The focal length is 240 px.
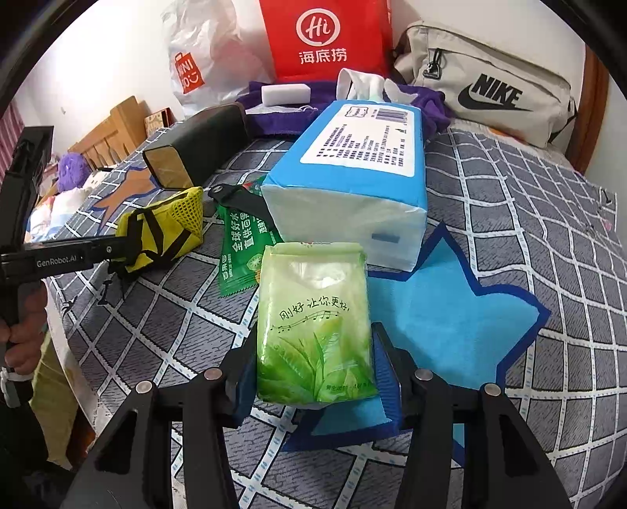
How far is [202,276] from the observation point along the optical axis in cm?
15.8

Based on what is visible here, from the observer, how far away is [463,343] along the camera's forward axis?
0.11 m

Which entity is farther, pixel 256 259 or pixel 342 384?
pixel 256 259

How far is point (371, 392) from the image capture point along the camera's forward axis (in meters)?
0.09

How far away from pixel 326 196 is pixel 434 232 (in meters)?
0.09

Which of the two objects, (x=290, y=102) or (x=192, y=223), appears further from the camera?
(x=290, y=102)

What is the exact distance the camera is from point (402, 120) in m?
0.15

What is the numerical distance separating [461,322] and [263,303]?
10.5 centimetres

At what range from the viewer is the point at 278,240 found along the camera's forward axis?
6.34 inches

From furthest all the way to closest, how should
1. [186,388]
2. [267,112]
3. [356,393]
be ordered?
[267,112] → [356,393] → [186,388]

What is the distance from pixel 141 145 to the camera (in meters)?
0.39

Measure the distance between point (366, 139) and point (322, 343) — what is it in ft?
0.40

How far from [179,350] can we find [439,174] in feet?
0.85

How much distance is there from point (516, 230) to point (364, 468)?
0.19m

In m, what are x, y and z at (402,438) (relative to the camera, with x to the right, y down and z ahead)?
(0.038, 0.077, 0.084)

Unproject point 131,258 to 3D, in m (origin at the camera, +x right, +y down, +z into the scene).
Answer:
(-0.157, -0.007, 0.157)

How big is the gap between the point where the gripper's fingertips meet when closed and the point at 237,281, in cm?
6.3

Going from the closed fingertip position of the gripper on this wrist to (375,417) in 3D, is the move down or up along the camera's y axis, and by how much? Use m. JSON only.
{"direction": "down", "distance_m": 0.033}

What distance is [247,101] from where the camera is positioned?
349mm

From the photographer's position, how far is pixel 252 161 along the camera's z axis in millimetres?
248

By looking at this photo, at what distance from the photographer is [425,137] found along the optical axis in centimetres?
20.1

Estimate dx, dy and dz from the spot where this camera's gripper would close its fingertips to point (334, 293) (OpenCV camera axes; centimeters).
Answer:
(0.6, -2.5, -2.5)

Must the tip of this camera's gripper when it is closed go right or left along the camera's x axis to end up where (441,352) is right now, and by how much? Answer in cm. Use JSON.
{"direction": "right", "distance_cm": 6.2}

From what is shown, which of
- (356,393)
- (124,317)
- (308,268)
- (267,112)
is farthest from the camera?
(267,112)

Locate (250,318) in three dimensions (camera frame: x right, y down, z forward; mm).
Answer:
(-39, 30, 134)

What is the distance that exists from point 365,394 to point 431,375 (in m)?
0.03

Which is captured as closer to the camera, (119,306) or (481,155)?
(119,306)
